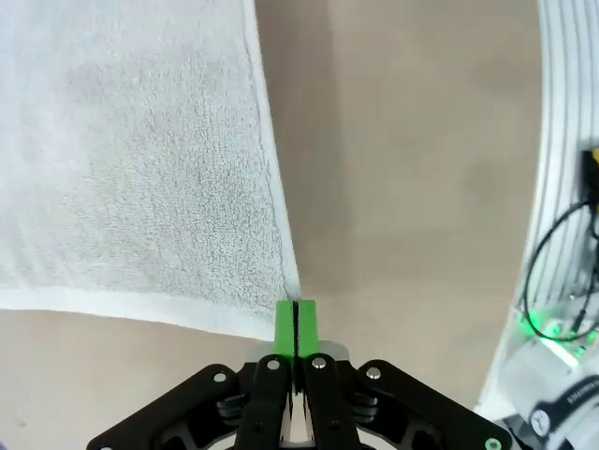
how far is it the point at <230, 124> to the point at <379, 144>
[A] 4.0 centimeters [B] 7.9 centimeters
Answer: [B]
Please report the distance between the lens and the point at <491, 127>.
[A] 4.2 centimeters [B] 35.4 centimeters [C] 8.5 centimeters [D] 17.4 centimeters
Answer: [D]
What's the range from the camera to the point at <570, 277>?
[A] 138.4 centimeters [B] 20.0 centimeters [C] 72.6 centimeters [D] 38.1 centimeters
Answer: [D]
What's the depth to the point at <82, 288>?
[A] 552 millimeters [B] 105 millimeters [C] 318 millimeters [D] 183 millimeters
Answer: [D]
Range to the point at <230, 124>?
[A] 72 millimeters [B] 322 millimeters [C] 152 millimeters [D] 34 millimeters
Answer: [C]
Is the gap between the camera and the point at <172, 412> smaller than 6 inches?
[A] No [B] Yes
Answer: [B]
